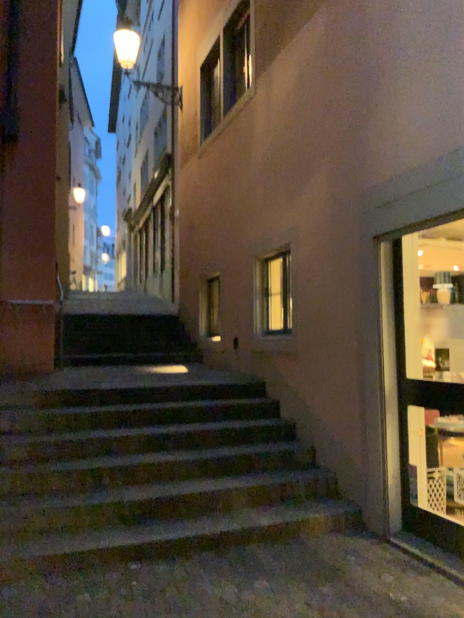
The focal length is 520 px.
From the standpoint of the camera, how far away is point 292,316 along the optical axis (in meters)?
5.00

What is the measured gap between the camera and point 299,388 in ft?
15.9

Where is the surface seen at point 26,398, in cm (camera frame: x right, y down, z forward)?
(-186, 88, 471)

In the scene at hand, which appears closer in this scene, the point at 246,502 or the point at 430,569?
the point at 430,569

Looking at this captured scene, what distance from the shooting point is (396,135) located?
3594mm

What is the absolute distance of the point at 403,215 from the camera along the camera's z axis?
11.2 feet

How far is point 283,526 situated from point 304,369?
58.5 inches

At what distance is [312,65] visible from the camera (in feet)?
15.7

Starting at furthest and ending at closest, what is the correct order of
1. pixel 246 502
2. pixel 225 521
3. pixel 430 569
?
1. pixel 246 502
2. pixel 225 521
3. pixel 430 569

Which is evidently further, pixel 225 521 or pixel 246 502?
pixel 246 502

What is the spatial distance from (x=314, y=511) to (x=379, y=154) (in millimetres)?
2678

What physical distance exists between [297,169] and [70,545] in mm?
3679

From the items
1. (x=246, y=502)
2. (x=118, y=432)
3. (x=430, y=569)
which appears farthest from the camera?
(x=118, y=432)

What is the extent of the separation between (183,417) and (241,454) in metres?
0.73

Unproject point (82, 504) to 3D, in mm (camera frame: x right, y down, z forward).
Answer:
(-1027, 1397, 3566)

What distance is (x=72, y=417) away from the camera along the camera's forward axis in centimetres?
458

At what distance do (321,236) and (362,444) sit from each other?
1.78 metres

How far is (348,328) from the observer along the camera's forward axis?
413cm

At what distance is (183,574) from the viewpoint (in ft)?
10.0

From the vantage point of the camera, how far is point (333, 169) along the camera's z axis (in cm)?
437

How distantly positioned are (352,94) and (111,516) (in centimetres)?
368

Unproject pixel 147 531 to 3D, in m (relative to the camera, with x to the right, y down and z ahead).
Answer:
(-0.57, 1.55, 3.50)
